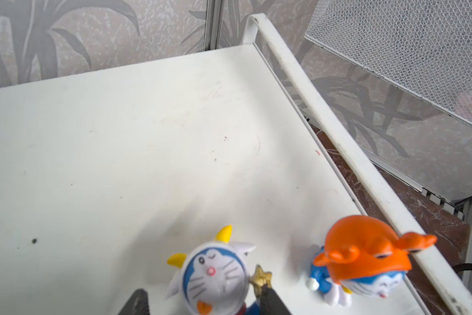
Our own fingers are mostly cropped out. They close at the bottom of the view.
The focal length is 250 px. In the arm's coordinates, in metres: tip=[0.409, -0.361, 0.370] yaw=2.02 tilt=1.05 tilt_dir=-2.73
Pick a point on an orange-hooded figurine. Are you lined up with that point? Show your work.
Orange-hooded figurine: at (363, 258)
Where the gripper would land if lowered straight down: (199, 309)
Error right in the picture ≈ 0.054 m
Error up in the picture ≈ 0.012 m
Picture right, in the arm's axes = (cos(yaw), sin(yaw)) = (cos(2.02), sin(2.02)) = (-0.434, 0.901)
Picture up, in the arm's axes = (-sin(yaw), cos(yaw)) = (-0.901, -0.434)
Move = error right × picture right + error up × picture up = 0.054 × (-0.434, 0.901) + 0.012 × (-0.901, -0.434) = (-0.034, 0.043) m
Goal = tip + move = (0.409, -0.361) + (-0.034, 0.043) = (0.375, -0.318) m
Length of the move = √((-0.034)² + 0.043²) = 0.055 m
Lined up (within 0.02 m)? 0.055 ≥ 0.02, so no
